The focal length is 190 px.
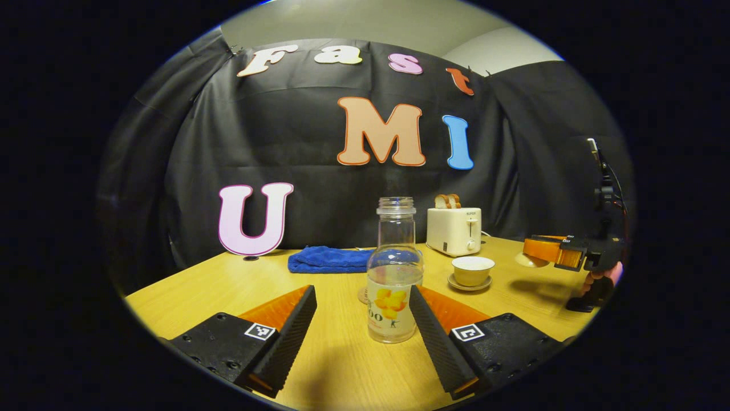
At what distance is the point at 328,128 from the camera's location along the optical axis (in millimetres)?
655

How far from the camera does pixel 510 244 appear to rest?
1.895 feet

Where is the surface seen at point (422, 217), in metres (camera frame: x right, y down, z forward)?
(0.250, 0.044, 0.786)

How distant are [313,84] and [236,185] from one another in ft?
1.97

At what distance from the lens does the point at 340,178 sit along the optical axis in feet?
2.28

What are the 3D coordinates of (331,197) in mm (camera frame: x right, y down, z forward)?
(-134, -47, 697)

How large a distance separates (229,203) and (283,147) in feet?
1.11

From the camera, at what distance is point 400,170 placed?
73.7cm

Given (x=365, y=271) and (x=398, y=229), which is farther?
(x=365, y=271)

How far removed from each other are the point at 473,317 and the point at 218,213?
0.83 meters

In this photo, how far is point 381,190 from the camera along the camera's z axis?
0.74 meters

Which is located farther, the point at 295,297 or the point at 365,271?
the point at 365,271

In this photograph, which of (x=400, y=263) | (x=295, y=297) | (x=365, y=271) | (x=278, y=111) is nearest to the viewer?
(x=295, y=297)

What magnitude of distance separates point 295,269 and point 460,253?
0.49 m

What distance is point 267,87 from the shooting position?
583 mm

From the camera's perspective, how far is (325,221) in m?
0.71

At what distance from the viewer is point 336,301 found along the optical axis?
0.942 feet
